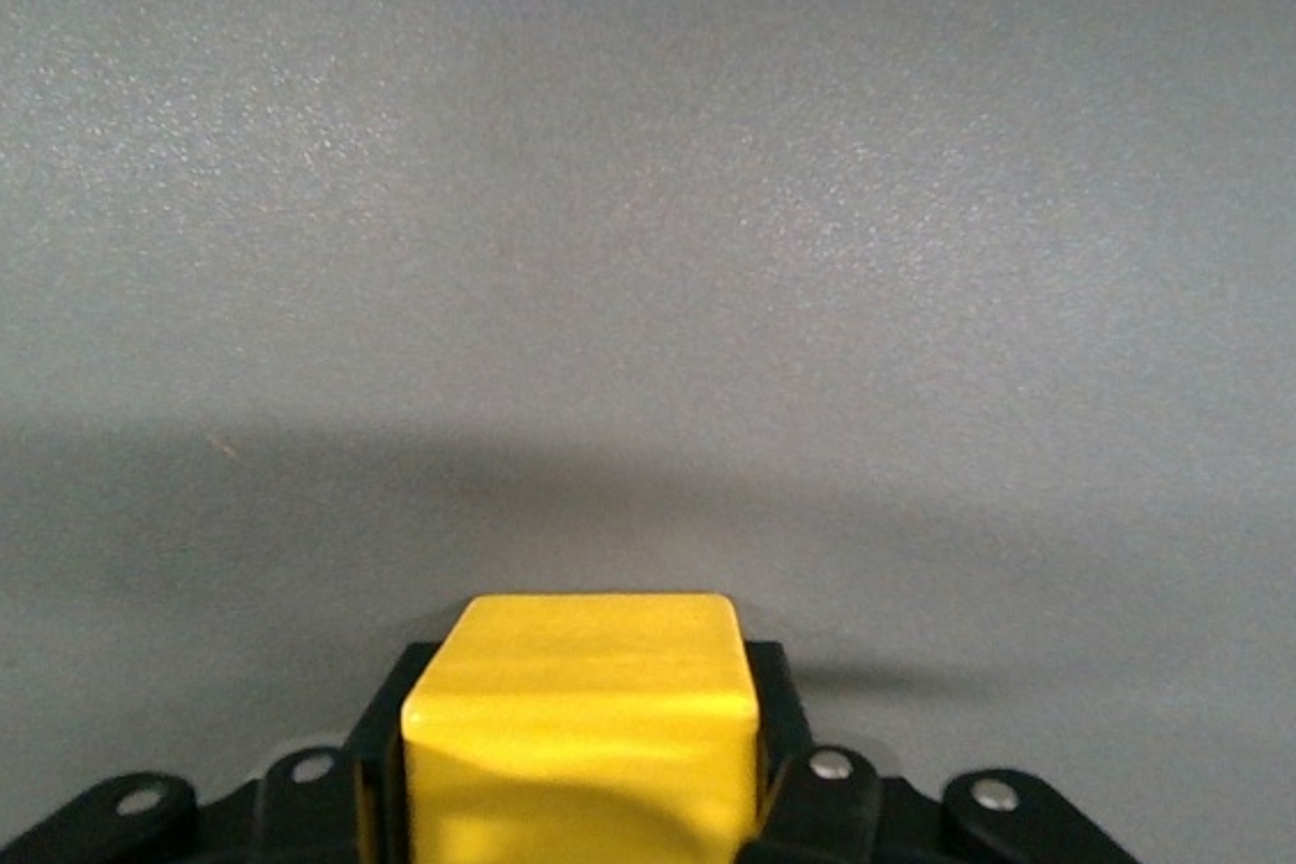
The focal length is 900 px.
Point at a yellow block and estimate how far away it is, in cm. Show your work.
Location: (577, 752)
Endpoints: (405, 767), (760, 762)
Apparent span = √((760 − 405)² + (767 − 762)²) = 355 px
Actual span ≈ 4.8 cm
Depth = focal length × actual span ÷ apparent span = 900 × 4.8 ÷ 355 = 12.2 cm
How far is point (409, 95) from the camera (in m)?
0.165
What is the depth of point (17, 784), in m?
0.172
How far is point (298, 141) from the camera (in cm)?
16.5
